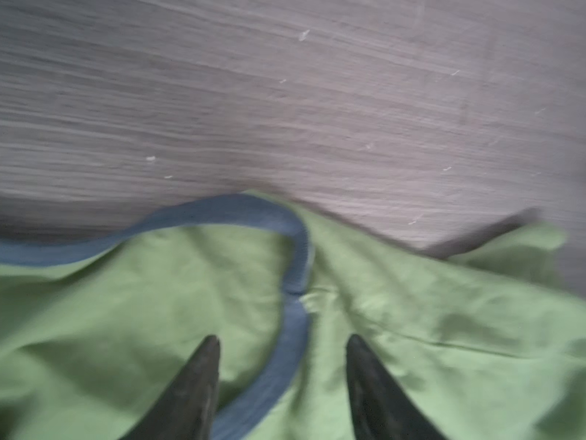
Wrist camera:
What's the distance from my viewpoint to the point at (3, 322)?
4.3 inches.
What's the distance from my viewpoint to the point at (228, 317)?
5.8 inches.
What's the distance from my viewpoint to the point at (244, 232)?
5.8 inches.
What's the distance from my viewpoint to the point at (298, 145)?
6.0 inches.
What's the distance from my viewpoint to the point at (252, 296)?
6.0 inches.
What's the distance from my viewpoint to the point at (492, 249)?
8.0 inches.
